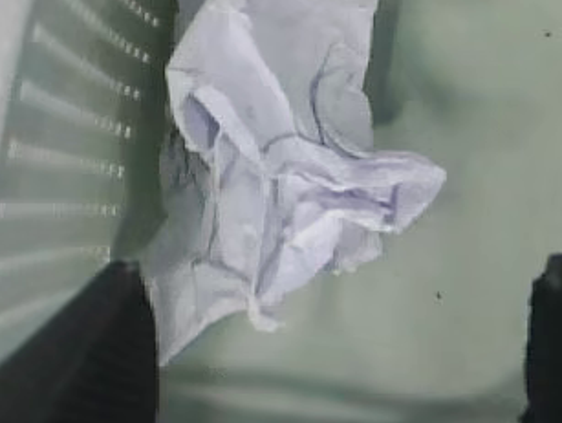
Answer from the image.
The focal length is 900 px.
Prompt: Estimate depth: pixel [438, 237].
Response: approximately 25.5 centimetres

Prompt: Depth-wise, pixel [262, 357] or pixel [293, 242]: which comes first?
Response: pixel [293, 242]

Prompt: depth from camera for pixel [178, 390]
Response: approximately 25.5 centimetres

